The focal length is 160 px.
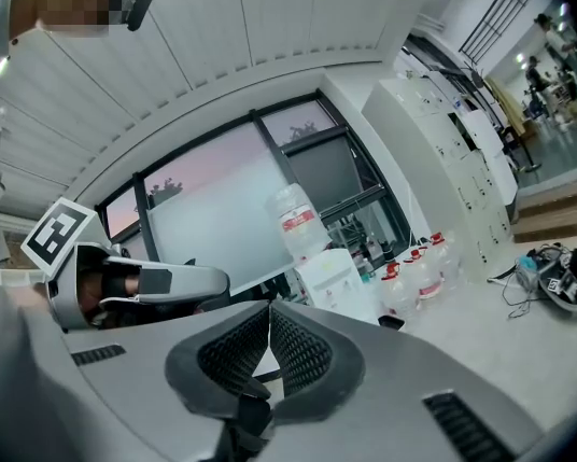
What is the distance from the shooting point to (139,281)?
0.287ft

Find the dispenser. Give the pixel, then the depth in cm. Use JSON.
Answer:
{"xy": [338, 283], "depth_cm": 87.4}

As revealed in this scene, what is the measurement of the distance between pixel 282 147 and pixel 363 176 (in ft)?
3.155

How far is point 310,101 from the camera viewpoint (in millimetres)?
1777

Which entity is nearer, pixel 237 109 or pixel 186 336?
pixel 186 336

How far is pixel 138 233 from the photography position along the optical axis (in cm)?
145.9

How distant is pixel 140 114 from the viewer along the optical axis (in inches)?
42.63

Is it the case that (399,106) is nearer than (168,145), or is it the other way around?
(399,106)

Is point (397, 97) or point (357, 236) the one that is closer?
point (397, 97)

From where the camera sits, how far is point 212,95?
50.12 inches

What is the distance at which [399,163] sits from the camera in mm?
1282

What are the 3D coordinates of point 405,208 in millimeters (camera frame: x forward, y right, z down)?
(1474, 1194, -218)

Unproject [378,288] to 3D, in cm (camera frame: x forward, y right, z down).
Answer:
(121.1, 73.2, 46.3)

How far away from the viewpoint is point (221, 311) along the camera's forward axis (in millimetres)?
87

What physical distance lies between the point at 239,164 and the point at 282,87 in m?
1.045

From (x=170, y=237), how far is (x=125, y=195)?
3.358ft

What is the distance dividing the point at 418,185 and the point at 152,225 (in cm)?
272.2

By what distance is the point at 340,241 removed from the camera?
72.66 inches
